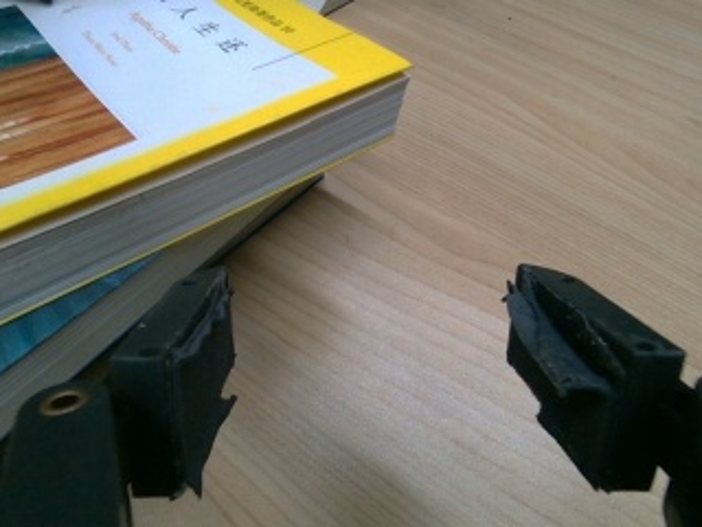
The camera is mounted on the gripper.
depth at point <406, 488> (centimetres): 13.2
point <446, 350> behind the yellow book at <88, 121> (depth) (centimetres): 6.3
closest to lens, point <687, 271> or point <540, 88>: point <687, 271>
